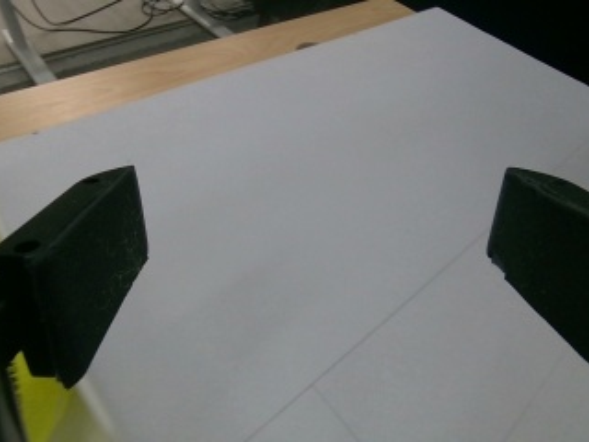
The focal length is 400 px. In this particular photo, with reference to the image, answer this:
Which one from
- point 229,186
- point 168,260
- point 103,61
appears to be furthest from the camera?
point 103,61

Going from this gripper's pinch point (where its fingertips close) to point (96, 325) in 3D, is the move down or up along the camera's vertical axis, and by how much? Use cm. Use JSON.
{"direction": "down", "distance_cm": 2.4}

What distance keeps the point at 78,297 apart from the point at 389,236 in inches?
10.50

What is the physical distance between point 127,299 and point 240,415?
0.101m

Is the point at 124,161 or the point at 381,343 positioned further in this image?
the point at 124,161

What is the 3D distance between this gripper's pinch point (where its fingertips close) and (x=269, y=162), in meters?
0.246

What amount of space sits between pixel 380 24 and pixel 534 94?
249 mm

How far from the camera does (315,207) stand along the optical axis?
32.2 centimetres

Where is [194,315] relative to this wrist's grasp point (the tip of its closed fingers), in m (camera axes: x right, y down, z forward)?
(-0.067, 0.064, 0.141)

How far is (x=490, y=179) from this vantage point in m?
0.374

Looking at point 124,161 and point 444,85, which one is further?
point 444,85

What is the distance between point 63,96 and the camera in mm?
406

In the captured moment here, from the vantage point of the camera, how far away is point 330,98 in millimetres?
425

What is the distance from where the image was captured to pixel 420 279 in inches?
11.39

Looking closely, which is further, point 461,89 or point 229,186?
point 461,89

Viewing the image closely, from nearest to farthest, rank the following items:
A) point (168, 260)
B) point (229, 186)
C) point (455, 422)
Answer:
1. point (455, 422)
2. point (168, 260)
3. point (229, 186)

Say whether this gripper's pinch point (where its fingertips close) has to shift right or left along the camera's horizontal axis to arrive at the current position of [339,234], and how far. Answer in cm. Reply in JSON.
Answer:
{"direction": "right", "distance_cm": 3.0}

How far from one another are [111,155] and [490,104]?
16.26 inches

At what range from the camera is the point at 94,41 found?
1721mm

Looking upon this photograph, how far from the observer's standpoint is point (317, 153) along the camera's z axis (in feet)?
1.196

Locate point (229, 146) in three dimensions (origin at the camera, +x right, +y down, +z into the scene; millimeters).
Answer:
(-58, -66, 355)

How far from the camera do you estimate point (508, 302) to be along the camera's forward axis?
11.31 inches

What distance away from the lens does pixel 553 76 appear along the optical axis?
536 mm

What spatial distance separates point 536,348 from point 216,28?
198.1 cm

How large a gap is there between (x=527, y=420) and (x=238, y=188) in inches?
9.81

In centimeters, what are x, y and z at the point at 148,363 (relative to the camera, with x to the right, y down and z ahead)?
(-8.3, 8.1, 22.6)

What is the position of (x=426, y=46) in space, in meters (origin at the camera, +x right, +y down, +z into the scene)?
(0.179, -0.236, 0.541)
